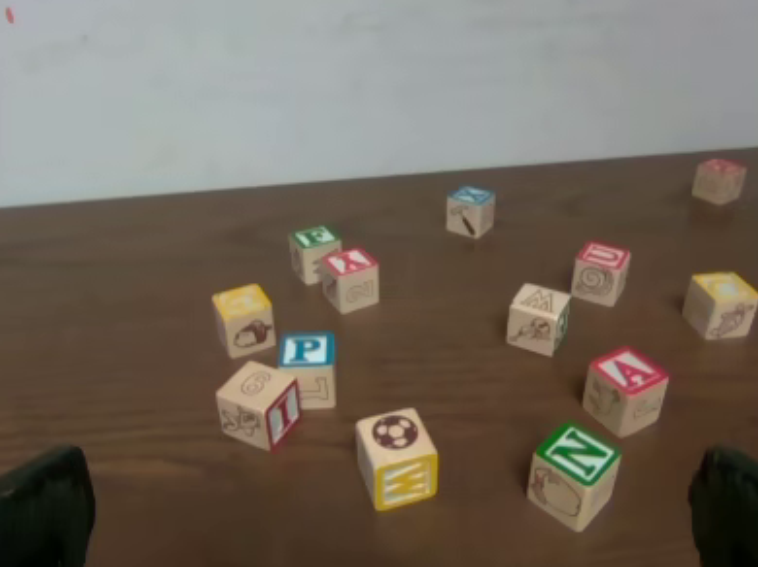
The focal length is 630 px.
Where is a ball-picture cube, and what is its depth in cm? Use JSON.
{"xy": [245, 307], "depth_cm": 38.1}
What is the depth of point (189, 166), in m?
0.600
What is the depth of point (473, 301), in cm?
43.7
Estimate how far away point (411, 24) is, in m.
0.566
